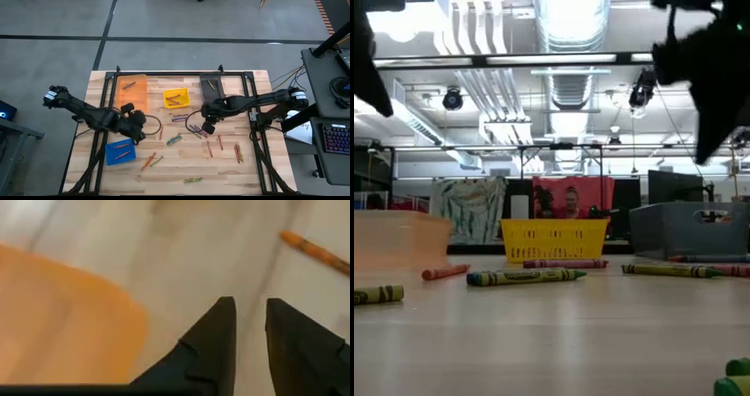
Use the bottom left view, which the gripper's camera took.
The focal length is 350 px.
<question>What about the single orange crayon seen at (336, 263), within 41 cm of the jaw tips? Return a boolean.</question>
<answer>true</answer>
